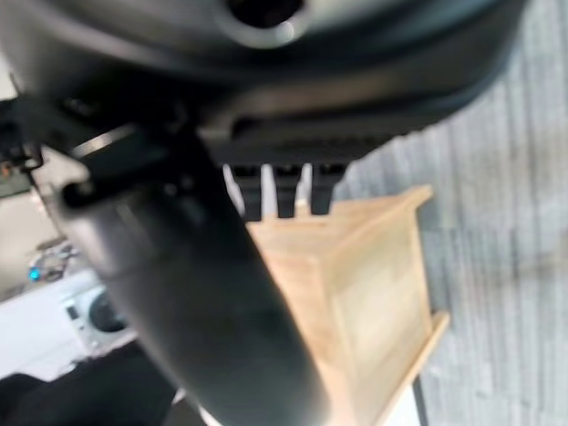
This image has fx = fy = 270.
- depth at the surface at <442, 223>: 57.8cm
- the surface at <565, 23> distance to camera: 36.7cm
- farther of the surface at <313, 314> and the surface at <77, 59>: the surface at <313, 314>
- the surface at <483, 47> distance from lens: 4.8cm
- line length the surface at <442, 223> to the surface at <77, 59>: 65.0cm
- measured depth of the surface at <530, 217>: 47.4cm
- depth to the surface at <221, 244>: 6.2cm
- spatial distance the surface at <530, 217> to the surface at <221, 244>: 60.4cm
